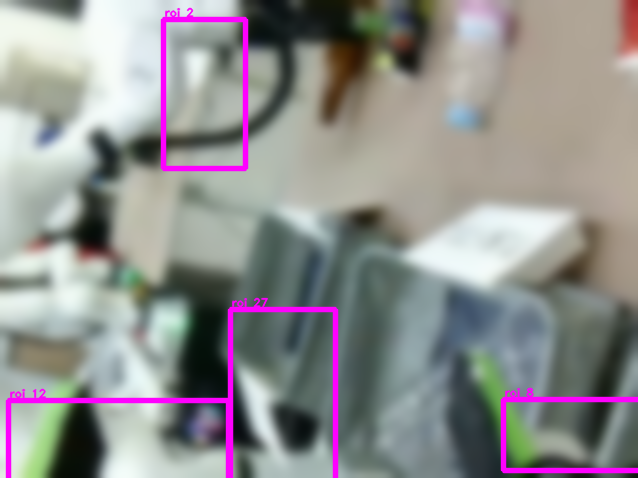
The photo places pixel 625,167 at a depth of 47.1 cm.
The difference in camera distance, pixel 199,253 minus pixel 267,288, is 174.0 cm.
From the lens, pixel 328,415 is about 68.9 cm away.
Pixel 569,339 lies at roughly 40.7 cm from the camera.
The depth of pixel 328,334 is 72.6 cm.
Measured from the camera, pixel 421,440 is 62.2 cm away.
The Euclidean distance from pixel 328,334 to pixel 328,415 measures 9.1 cm.
